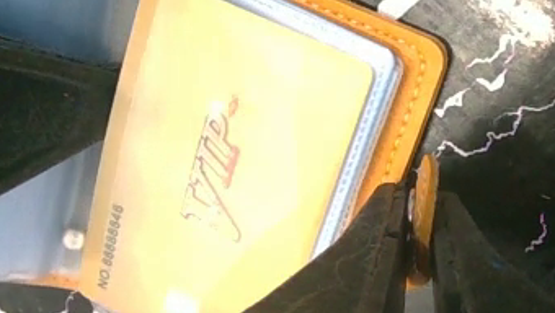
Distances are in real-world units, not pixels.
what is distance between the spot at x=36, y=96 and the spot at x=182, y=251
Tell me briefly.
Roughly 4.7 centimetres.
what is distance between the spot at x=17, y=113 and the spot at x=263, y=149
Tell me briefly.
Roughly 5.0 centimetres.
what is distance between the spot at x=345, y=183 and the spot at x=175, y=305
Tell me briefly.
Roughly 5.7 centimetres.
Depth check: which is nearer the camera, the spot at x=175, y=305 or the spot at x=263, y=149? Tell me briefly.
Should be the spot at x=263, y=149.
Depth check: is the spot at x=395, y=145 in front of the spot at x=182, y=251 from the camera's point of view?
Yes
Camera-to-spot at x=36, y=96 range? Tell me briefly.
15.9 centimetres from the camera.
the depth at the spot at x=17, y=113? Tell me briefly.
It's roughly 15.7 centimetres from the lens.
Depth of the spot at x=345, y=183 from the viewer? Tell me briefly.
Estimated at 14.9 centimetres.
